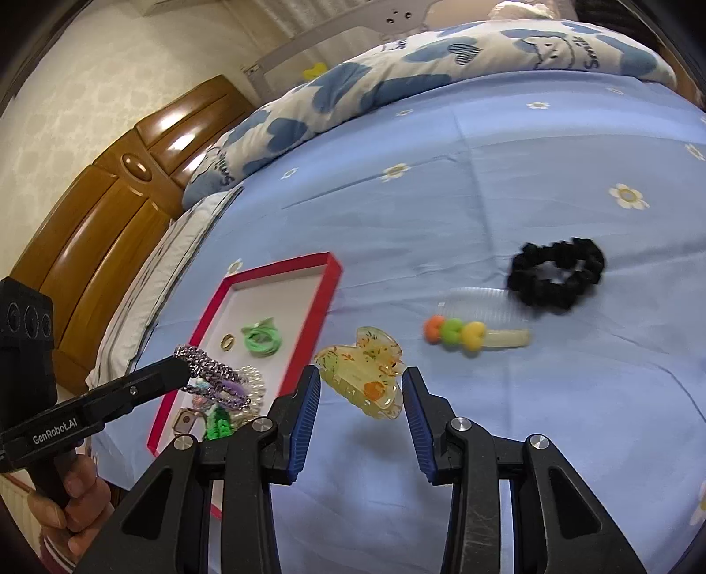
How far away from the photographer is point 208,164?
0.828 m

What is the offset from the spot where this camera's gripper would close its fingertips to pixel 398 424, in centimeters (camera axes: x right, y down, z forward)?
(2.7, 4.9, 4.7)

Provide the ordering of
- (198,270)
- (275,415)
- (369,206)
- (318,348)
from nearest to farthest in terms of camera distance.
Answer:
1. (275,415)
2. (318,348)
3. (369,206)
4. (198,270)

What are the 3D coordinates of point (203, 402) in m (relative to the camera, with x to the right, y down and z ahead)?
(-0.184, 0.117, 0.270)

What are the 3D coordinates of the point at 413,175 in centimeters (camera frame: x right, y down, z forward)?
(7.9, -18.4, 35.5)

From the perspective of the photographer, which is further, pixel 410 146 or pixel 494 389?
pixel 410 146

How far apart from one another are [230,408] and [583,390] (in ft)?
0.972

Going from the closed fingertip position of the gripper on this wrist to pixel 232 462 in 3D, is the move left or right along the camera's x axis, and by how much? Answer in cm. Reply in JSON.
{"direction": "left", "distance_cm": 3.5}

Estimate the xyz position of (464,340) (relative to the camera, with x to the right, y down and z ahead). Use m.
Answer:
(0.075, 0.026, 0.181)

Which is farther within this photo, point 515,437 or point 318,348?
point 318,348

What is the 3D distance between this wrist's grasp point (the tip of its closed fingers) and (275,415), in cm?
5.3

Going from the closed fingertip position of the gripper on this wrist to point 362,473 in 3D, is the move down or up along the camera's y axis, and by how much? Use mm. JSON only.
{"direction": "down", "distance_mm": 83}

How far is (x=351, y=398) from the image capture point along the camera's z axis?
0.116 metres

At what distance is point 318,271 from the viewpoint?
12.68 inches

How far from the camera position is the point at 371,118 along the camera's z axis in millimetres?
617

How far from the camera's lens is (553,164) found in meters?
0.241

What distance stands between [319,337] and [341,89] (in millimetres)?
761

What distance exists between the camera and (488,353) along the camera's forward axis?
0.177m

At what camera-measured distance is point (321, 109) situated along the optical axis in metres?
0.668

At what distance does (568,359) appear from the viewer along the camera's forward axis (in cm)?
14.3

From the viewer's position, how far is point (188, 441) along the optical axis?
0.063 meters

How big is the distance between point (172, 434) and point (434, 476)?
0.365 metres

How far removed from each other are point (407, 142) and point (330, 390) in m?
0.436

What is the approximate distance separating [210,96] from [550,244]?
5.731ft

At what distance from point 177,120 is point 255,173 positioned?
2.419 ft

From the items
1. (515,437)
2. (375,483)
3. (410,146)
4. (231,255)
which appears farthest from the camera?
(231,255)

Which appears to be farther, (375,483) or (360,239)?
(360,239)
